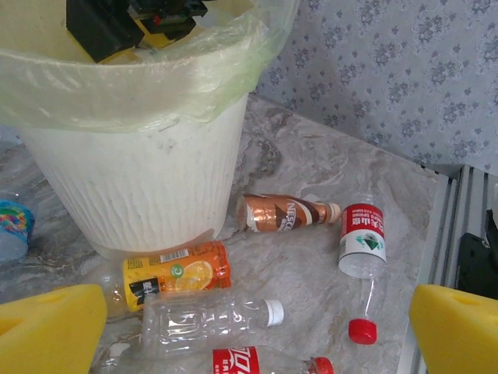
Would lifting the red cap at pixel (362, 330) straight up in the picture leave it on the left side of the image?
no
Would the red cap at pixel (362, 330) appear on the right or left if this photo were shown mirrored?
left
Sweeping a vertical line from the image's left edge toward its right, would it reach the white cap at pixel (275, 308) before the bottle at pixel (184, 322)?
no
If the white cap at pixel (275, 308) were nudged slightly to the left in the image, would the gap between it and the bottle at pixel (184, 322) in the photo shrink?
yes
